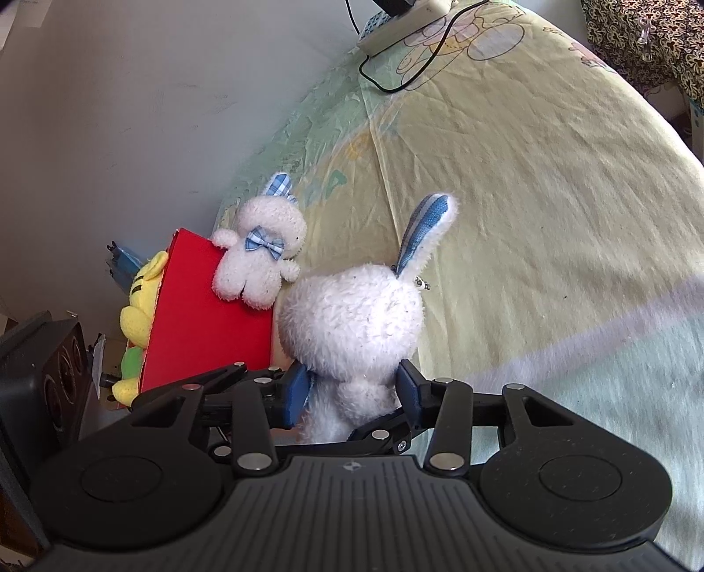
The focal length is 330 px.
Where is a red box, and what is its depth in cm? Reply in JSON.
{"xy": [198, 326], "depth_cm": 28.5}
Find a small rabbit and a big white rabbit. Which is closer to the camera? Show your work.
Small rabbit: pixel (259, 260), depth: about 31.6 cm
Big white rabbit: pixel (352, 317), depth: about 12.7 cm
Compare the depths: 12.7 < 31.6
Closer: big white rabbit
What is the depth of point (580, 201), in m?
0.140
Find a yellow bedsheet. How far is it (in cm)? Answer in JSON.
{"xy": [506, 175], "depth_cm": 18.3}
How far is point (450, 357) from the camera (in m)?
0.175
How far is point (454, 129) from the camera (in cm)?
23.2
